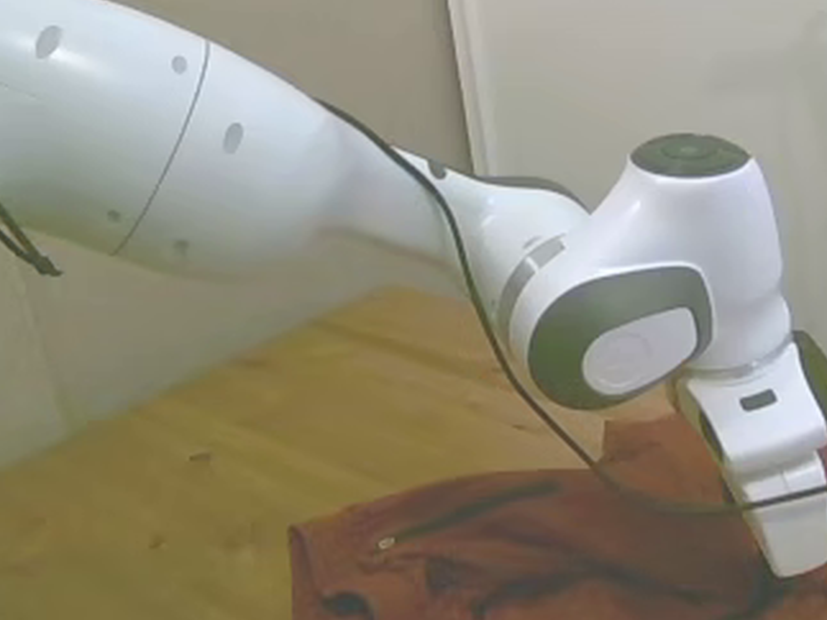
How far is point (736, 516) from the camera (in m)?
0.74
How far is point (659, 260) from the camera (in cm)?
55.6
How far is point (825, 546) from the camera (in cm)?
59.4
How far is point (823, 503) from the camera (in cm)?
58.5
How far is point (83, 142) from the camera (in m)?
0.40
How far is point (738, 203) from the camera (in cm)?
56.1
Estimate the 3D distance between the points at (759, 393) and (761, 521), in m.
0.07
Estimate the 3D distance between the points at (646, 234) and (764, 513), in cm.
17.9
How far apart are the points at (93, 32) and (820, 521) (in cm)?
46.8
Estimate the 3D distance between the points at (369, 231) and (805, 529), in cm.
30.8
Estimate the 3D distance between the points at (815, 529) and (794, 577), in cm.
12.1
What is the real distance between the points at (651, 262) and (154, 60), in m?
0.28
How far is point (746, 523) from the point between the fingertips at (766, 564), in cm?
3.2
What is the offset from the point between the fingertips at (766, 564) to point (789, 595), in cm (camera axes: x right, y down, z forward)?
0.8, 0.8, -3.4
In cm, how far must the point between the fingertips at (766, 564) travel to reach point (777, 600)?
3.6
